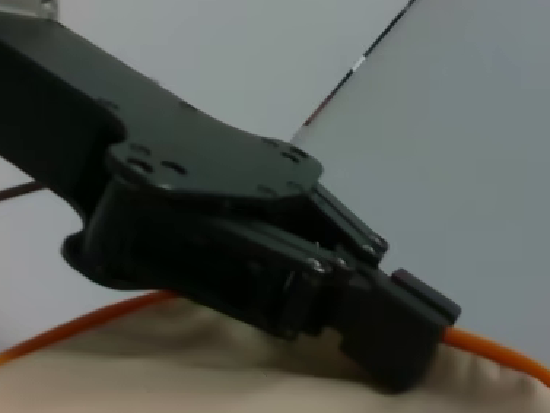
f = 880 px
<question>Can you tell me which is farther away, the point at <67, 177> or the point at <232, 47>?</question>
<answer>the point at <232, 47></answer>
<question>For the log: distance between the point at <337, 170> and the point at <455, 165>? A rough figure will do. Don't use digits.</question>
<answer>one hundred twenty-two millimetres</answer>
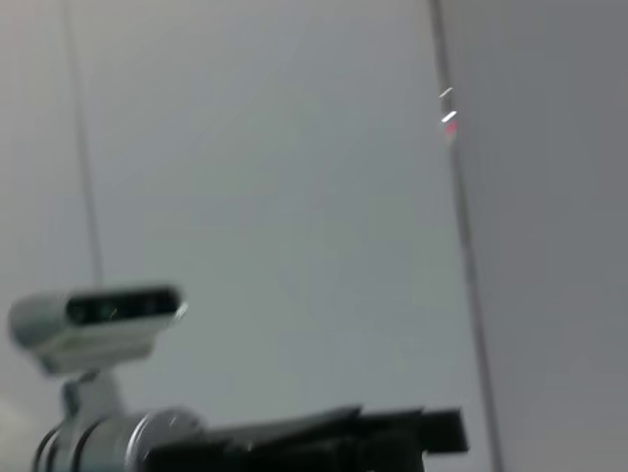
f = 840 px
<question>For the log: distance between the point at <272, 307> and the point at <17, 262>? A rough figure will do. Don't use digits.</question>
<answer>two hundred seventy-two millimetres</answer>
